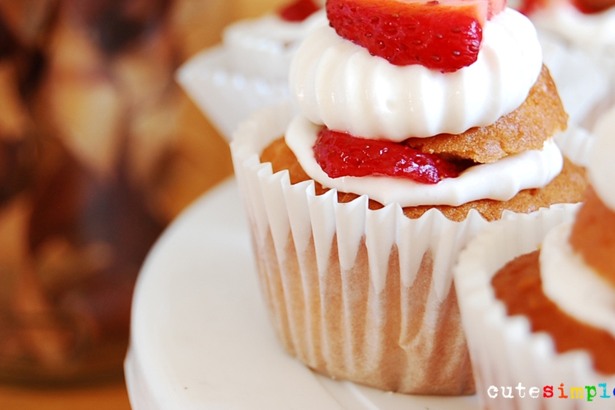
how long the cream filling between cake layers at x=440, y=192 is?
[1] 51 millimeters
[2] 80 millimeters
[3] 124 millimeters
[4] 194 millimeters
=> 1
How long is the whipped cream swirl at x=415, y=87 from one end to the other?
[1] 79 millimeters
[2] 127 millimeters
[3] 49 millimeters
=> 3
What's the span of the white paper cupcake liner at x=355, y=276 along its longest direction?
[1] 116 millimeters
[2] 71 millimeters
=> 2
How far from the camera would you say the strawberry slice on top at x=422, y=12 is?
[1] 228 millimeters
[2] 113 millimeters
=> 1
the depth at the white paper cupcake liner at x=355, y=276?
[1] 393 millimeters
[2] 242 millimeters
[3] 639 millimeters
[4] 149 millimeters
=> 2
